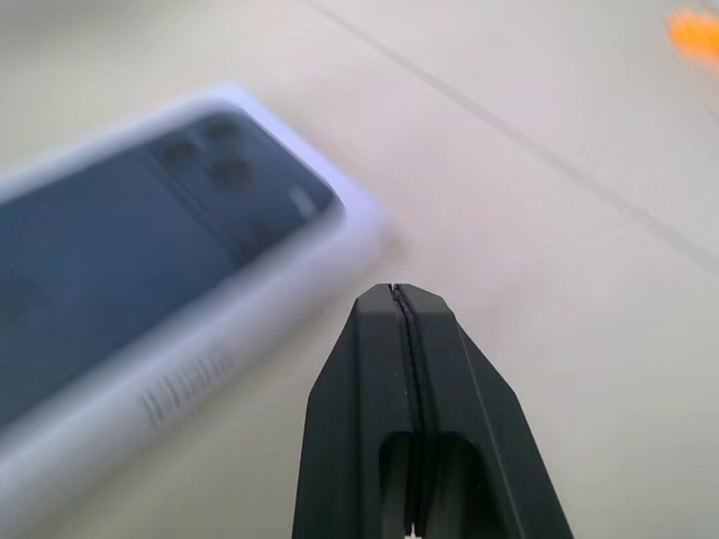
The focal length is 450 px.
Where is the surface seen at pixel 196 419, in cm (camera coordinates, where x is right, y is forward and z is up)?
(-4.4, 12.2, -4.2)

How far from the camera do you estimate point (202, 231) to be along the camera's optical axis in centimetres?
14.7

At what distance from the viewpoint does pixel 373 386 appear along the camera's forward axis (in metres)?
0.062

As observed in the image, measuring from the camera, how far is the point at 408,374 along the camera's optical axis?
0.067 m

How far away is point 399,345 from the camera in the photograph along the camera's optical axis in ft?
0.228

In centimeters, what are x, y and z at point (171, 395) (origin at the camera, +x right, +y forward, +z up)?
(-5.1, 12.4, -3.6)

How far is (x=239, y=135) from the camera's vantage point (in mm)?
178

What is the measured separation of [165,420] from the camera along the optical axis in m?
0.121

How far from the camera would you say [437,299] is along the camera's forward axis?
84 mm

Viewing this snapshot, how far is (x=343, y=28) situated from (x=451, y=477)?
29.4cm

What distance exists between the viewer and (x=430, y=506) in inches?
2.49

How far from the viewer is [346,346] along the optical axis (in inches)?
2.86

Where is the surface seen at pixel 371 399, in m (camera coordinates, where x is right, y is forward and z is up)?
(0.002, 0.061, -0.018)
